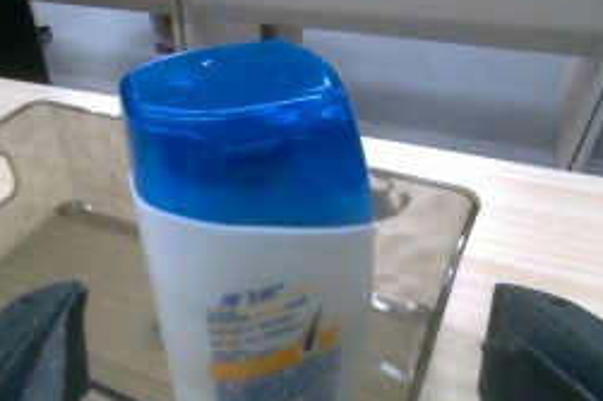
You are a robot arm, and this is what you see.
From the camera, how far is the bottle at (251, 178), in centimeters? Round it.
Approximately 10 cm.
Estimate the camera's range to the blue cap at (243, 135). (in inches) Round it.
Around 4 in.
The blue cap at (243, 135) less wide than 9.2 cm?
Yes
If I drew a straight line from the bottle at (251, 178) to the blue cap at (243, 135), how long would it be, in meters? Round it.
Just about 0.01 m.
